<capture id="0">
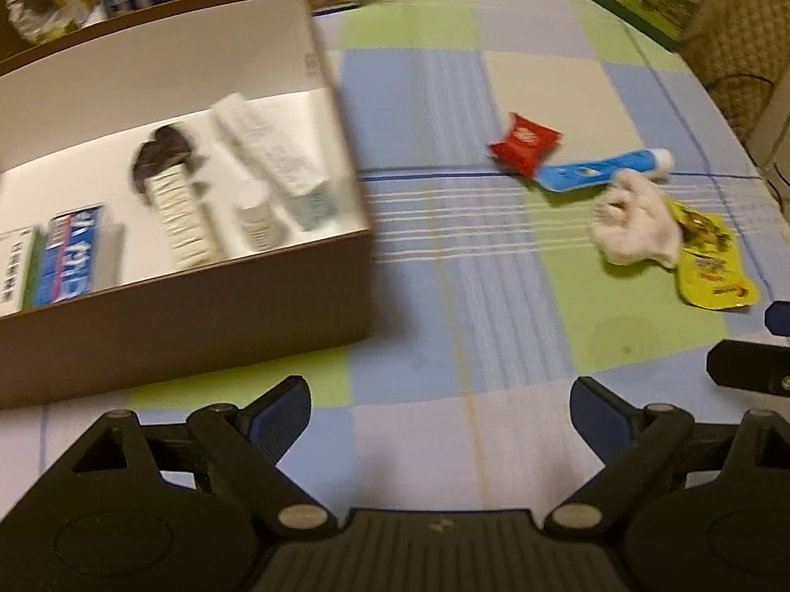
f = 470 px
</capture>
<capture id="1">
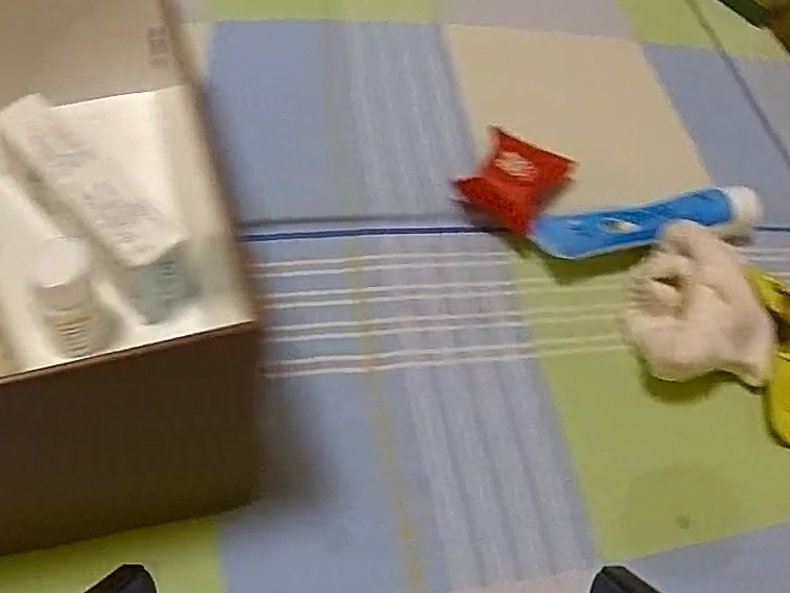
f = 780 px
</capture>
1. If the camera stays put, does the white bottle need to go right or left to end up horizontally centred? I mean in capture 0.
right
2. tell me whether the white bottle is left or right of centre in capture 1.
left
